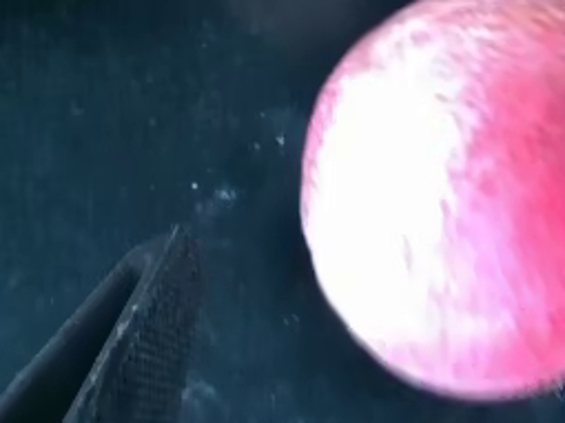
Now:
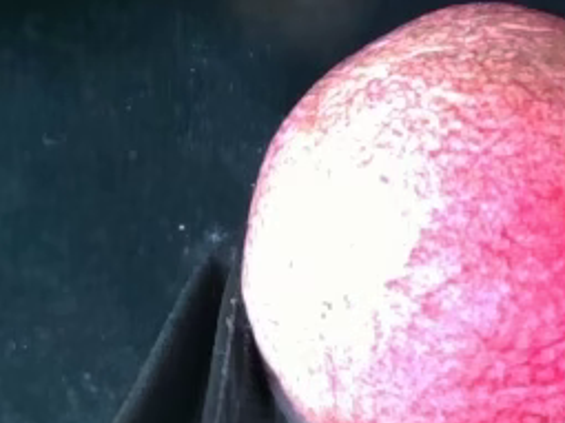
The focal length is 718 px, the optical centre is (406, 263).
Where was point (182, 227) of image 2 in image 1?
[195, 185]
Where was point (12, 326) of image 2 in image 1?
[40, 285]
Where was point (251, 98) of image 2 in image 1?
[256, 68]
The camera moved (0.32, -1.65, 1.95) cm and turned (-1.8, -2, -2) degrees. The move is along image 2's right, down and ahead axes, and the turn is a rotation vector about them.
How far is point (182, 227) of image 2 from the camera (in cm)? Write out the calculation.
Match in image 1: (195, 185)
Lens distortion: small
Without the rotation = (195, 185) rotated by (1.8, 2, 2) degrees = (224, 156)
Disparity in y = 156 - 227 = -71 px
Pixels from centre = 156 - 263 = -107 px
Depth = (focal length * move down - pixels from centre * move ahead) / disparity = (718 * (-1.65) - (-107) * 1.95) / (-71) = (-1184.7 - (-208.65)) / (-71) = -976.05 / (-71) = 13.7 cm
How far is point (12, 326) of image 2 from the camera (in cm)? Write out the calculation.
Match in image 1: (40, 285)
Lens distortion: small
Without the rotation = (40, 285) rotated by (1.8, 2, 2) degrees = (71, 250)
Disparity in y = 250 - 326 = -76 px
Pixels from centre = 250 - 263 = -13 px
Depth = (focal length * move down - pixels from centre * move ahead) / disparity = (718 * (-1.65) - (-13) * 1.95) / (-76) = (-1184.7 - (-25.35)) / (-76) = -1159.35 / (-76) = 15.3 cm
